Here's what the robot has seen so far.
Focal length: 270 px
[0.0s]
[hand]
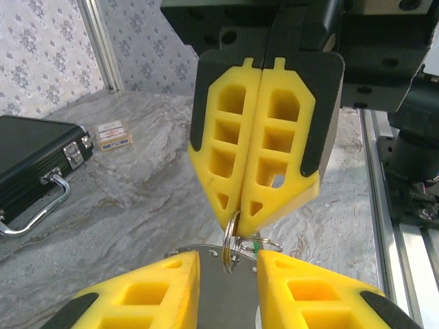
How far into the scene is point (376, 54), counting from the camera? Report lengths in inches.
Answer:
about 4.2in
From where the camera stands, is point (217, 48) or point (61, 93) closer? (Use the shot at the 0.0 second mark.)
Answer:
point (217, 48)
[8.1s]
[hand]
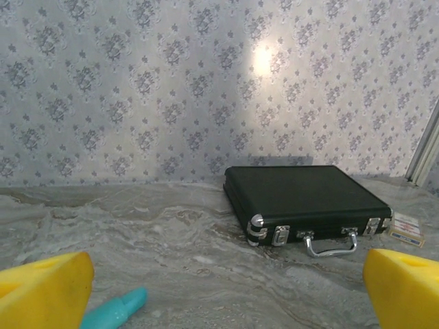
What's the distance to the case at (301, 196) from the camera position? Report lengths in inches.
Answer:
about 20.8in
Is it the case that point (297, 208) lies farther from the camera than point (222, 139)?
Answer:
nope
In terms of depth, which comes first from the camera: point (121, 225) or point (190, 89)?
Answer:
point (121, 225)
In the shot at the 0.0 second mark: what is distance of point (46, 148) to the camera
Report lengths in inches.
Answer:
about 16.0in
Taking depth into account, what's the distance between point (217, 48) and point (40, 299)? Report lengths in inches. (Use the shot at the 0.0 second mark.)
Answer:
about 12.3in
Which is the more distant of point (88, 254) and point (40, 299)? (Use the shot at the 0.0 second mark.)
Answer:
point (88, 254)
